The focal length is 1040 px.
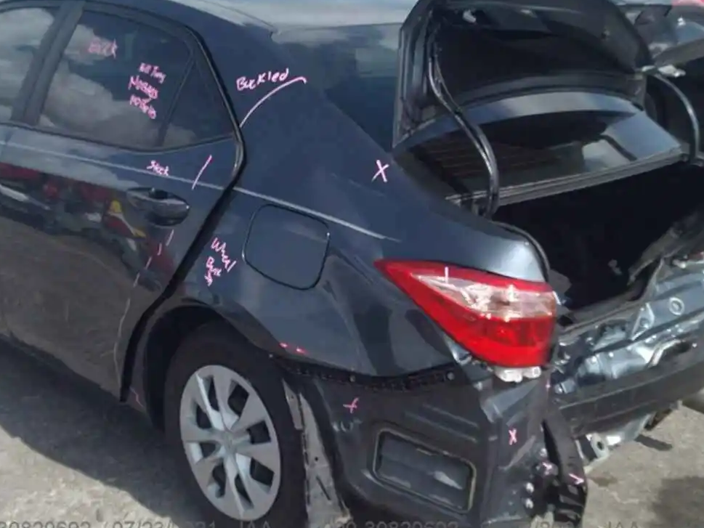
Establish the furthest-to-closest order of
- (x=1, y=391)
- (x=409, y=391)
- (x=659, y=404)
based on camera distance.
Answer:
1. (x=1, y=391)
2. (x=659, y=404)
3. (x=409, y=391)

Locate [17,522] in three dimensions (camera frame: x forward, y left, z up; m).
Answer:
(3.32, 1.08, -0.84)

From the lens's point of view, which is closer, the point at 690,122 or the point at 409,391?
the point at 409,391

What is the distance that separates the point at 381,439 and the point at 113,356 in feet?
3.65

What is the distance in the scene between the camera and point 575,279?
3772 millimetres

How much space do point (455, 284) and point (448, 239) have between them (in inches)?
4.6

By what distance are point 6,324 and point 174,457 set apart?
98 cm

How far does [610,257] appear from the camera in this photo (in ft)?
12.6

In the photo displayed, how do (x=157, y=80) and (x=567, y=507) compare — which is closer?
(x=567, y=507)

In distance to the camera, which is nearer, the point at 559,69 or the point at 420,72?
the point at 420,72

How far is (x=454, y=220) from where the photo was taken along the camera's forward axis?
264 centimetres

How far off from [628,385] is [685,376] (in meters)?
0.30

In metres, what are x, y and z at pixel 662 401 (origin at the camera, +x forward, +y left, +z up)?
(3.27, -0.96, -0.43)

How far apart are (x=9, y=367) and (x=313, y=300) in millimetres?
2193

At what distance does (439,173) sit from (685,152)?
1326 mm

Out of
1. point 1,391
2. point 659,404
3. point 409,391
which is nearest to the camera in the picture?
point 409,391

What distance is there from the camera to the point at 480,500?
2.69 m

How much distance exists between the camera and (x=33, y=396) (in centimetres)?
416

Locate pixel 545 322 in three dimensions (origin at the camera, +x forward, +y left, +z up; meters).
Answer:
(2.62, -0.48, -0.15)

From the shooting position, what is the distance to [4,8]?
4013mm

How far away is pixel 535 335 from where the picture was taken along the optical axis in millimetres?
2617

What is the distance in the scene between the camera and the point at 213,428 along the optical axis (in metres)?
3.17

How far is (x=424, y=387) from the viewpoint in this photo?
2.65 meters
